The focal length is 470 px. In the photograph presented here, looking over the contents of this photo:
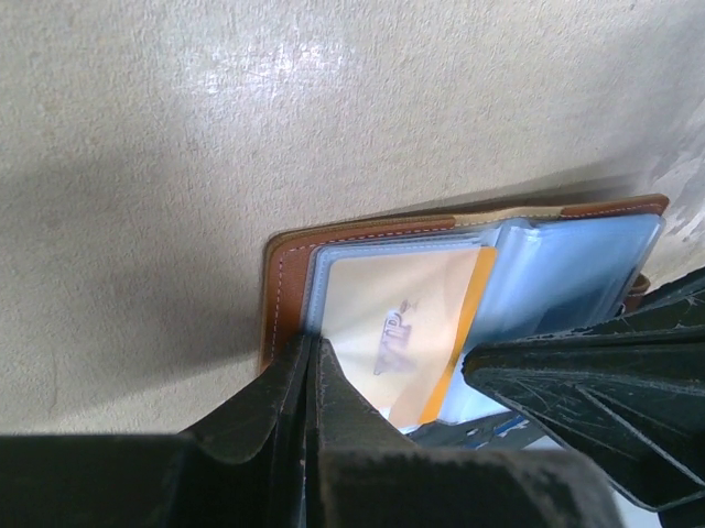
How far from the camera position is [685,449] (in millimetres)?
156

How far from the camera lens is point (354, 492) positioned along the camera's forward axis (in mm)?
30

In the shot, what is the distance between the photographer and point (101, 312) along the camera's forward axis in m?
0.108

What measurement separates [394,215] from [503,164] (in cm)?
4.1

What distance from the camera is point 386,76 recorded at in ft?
0.357

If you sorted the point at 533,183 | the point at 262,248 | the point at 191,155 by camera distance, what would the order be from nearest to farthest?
the point at 191,155 < the point at 262,248 < the point at 533,183

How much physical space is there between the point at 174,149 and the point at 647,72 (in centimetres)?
15.3

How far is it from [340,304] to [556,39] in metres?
0.094

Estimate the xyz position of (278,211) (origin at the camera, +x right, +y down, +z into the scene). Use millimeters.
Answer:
(-19, -13, 116)

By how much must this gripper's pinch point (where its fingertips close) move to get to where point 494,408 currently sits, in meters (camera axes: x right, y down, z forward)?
(0.077, 0.040, 0.067)

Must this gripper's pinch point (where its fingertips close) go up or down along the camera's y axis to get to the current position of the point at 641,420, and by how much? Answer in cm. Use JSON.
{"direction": "down", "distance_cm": 2.6}

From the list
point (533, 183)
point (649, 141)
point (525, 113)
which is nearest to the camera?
point (525, 113)

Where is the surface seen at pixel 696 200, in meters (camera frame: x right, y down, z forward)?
(0.178, -0.033, 0.250)

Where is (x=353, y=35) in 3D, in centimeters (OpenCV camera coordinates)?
(0.0, -4.8, 9.9)

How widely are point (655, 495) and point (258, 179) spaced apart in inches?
6.61

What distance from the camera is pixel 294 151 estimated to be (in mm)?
108

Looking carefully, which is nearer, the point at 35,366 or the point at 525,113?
the point at 35,366

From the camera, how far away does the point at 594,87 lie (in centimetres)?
15.0

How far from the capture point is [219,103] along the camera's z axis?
0.093 m

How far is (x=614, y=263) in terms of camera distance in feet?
0.602

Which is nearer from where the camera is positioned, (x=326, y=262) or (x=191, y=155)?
(x=191, y=155)

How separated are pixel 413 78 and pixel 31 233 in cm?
8.9

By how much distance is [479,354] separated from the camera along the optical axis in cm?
17.2

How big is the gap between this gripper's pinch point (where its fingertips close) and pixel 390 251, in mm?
39

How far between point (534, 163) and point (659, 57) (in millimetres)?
53

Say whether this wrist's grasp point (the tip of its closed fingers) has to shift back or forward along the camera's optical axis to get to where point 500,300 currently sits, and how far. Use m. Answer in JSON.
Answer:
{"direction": "forward", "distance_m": 0.021}

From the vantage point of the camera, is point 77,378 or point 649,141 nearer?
point 77,378
